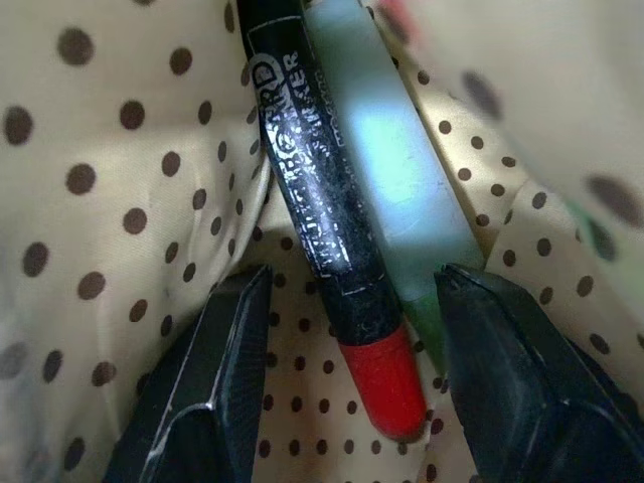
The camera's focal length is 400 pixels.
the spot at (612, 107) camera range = 2.4 in.
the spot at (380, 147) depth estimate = 4.0 in.
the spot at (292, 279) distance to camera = 4.2 in.
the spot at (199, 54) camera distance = 2.6 in.
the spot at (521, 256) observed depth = 4.0 in.
